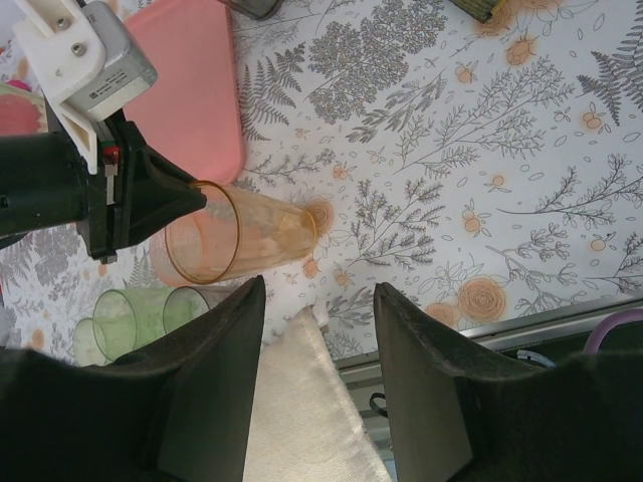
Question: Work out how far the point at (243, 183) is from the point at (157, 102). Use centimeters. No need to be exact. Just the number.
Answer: 19

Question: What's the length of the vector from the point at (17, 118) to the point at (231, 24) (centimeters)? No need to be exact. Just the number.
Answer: 48

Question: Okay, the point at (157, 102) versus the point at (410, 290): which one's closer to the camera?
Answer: point at (410, 290)

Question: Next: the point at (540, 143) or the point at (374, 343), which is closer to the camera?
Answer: point at (540, 143)

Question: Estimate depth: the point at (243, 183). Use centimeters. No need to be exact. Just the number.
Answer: 47

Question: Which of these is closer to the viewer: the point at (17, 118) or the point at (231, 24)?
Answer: point at (231, 24)

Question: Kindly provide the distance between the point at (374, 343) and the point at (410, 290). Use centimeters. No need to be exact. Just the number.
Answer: 7

